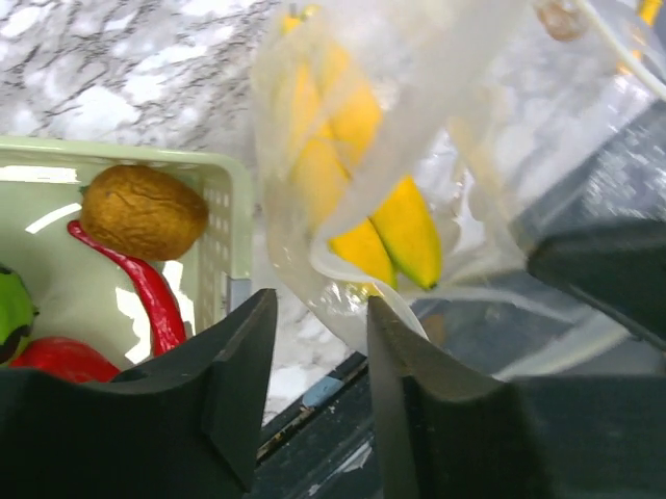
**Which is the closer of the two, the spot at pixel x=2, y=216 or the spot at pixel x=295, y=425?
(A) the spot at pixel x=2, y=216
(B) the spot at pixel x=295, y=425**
(A)

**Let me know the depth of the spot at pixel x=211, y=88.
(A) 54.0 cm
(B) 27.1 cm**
(B)

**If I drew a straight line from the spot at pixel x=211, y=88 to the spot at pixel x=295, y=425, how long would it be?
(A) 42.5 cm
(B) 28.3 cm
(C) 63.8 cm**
(B)

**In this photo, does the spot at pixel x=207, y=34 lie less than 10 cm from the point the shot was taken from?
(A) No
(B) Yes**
(A)

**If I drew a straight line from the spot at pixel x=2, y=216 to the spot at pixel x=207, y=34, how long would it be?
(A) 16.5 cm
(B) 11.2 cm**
(A)

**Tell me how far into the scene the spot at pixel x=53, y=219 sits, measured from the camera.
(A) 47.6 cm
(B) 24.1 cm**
(B)

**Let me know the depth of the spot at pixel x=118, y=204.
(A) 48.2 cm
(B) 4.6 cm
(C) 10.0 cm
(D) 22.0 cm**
(D)

